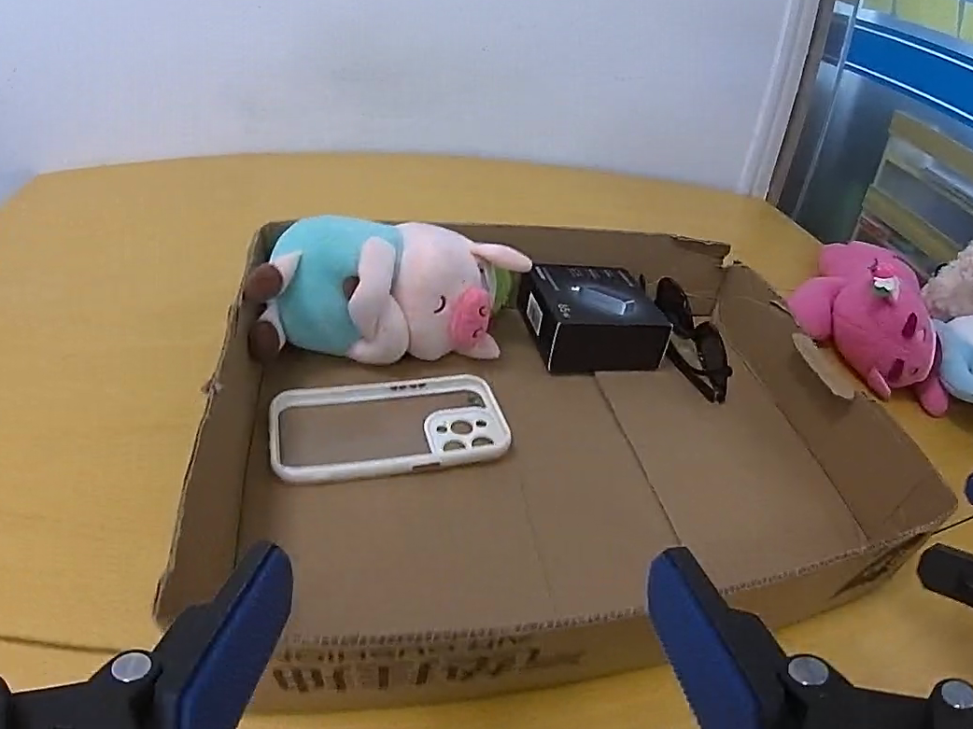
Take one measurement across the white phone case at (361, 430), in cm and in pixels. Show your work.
Real span ≈ 15.5 cm
Edges: (269, 439), (505, 418)
Apparent span = sqrt((505 - 269)^2 + (439 - 418)^2) = 237 px
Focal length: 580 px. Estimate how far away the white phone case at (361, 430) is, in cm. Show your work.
Depth = focal length * real span / apparent span = 580 * 15.5 / 237 = 37.9 cm
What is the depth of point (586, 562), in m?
0.32
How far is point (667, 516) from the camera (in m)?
0.35
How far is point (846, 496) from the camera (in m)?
0.37
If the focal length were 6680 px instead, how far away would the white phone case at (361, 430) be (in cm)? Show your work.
Depth = focal length * real span / apparent span = 6680 * 15.5 / 237 = 436.9 cm
